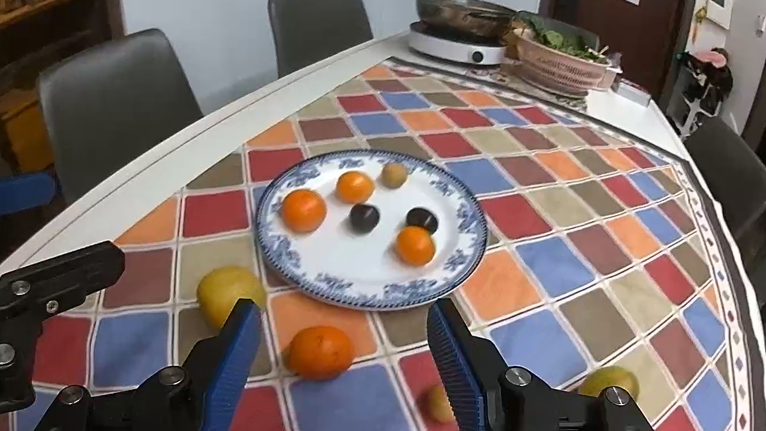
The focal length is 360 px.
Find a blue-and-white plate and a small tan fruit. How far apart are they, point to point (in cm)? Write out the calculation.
Blue-and-white plate: at (333, 275), depth ≈ 28.8 cm
Small tan fruit: at (437, 404), depth ≈ 19.4 cm
Offset across the image ≈ 9.4 cm
Depth offset = 28.8 − 19.4 = 9.4 cm
Total distance = √(offset across the image² + depth offset²) = √(9.4² + 9.4²) = 13.3 cm
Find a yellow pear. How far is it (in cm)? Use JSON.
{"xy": [229, 288], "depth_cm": 23.0}
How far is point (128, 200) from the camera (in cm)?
36.9
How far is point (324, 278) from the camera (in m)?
0.283
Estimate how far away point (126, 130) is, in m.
0.718
